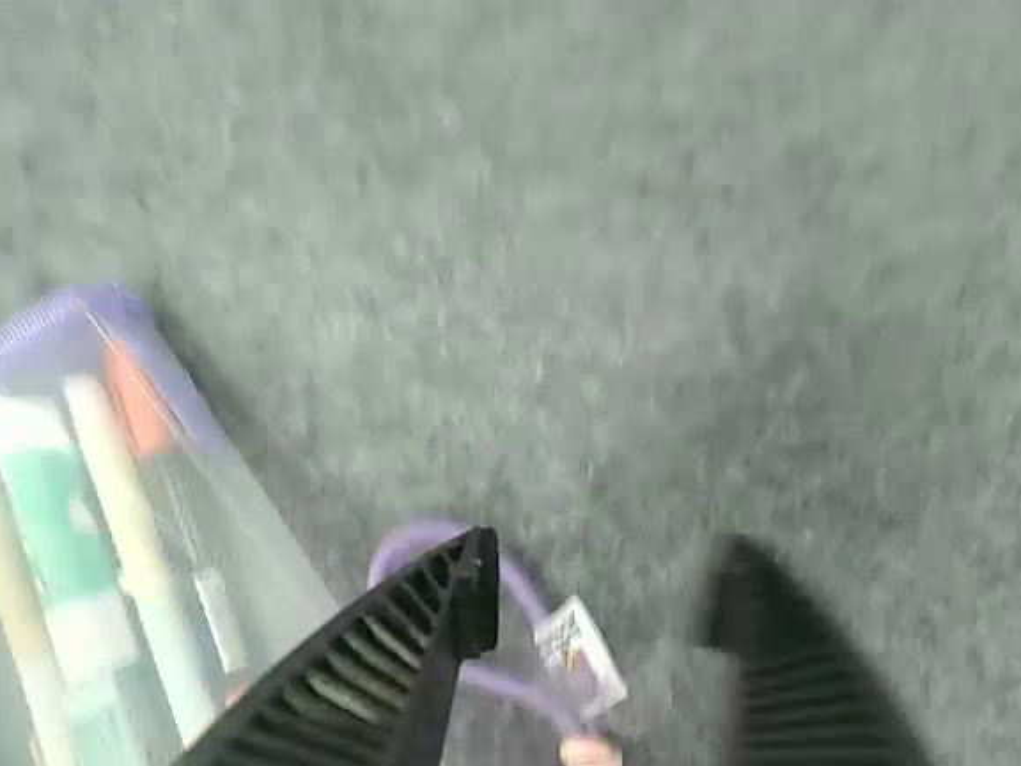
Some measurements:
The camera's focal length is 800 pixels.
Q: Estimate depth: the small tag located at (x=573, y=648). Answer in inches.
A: 9.3 in
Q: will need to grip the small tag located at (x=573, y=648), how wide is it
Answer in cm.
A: 1.8 cm
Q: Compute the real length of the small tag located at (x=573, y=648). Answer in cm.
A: 3.1 cm
